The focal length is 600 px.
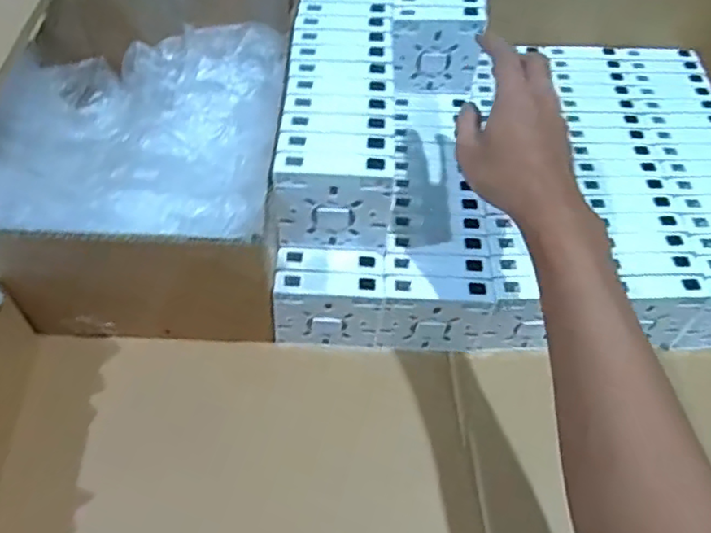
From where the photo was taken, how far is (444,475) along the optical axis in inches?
18.91

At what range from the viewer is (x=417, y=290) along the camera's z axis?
1.555 ft

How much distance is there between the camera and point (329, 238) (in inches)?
18.73

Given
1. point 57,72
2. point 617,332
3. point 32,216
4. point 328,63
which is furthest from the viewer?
point 57,72

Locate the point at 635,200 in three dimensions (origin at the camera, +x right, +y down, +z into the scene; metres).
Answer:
(0.250, -0.061, 0.536)

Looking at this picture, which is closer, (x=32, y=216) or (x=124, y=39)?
(x=32, y=216)

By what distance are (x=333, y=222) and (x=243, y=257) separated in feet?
0.266

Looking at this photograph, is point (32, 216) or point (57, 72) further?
point (57, 72)

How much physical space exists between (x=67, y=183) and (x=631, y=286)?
0.479m

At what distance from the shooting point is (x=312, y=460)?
1.527 ft

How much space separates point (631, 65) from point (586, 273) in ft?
1.335

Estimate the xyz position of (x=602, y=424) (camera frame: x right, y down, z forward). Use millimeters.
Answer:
(130, 81, 329)

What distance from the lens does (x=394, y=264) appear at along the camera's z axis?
19.06 inches

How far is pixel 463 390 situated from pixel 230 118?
0.334m

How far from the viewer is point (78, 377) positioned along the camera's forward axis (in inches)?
19.61

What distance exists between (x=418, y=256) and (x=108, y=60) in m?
0.415

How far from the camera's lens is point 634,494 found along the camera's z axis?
0.310m

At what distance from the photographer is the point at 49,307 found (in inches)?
19.11

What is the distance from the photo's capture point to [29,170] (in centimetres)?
50.2

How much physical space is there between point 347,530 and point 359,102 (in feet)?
1.033

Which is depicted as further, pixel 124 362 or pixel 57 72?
pixel 57 72

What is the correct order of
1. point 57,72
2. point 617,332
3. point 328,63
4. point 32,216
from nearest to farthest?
point 617,332
point 32,216
point 328,63
point 57,72

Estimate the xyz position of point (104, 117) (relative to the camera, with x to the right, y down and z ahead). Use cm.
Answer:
(-26.8, -16.0, 61.8)
